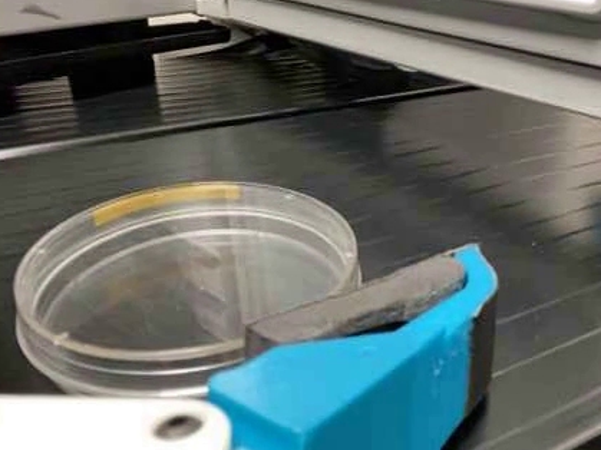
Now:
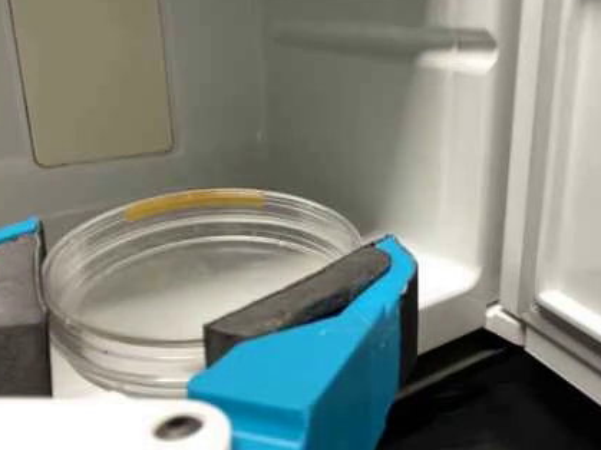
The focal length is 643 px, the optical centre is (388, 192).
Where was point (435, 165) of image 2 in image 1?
out of view
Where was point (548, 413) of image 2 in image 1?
[253, 73]
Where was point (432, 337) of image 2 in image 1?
[136, 2]
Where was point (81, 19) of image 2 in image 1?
out of view
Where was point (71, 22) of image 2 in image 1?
out of view
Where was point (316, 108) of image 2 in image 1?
out of view
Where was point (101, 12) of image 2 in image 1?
out of view
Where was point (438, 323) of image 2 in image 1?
out of view
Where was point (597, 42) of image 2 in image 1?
out of view
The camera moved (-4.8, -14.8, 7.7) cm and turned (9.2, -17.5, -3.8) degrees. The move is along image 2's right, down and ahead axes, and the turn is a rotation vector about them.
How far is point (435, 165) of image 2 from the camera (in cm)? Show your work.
Match in image 1: out of view, so can't triangulate
Depth by eye ≈ 42.3 cm
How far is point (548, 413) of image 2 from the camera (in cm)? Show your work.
Match in image 1: (253, 73)
Lens distortion: small
Without the rotation = (253, 73) rotated by (-9.2, 17.5, 3.8) degrees = (457, 177)
Parallax in y = 177 − 413 = -236 px
Pixels from centre = 177 − 192 = -15 px
Depth = (focal length × move down − pixels from centre × move ahead) / parallax = (643 × (-14.8) − (-15) × 7.7) / (-236) = (-9516.4 − (-115.5)) / (-236) = -9400.9 / (-236) = 39.8 cm
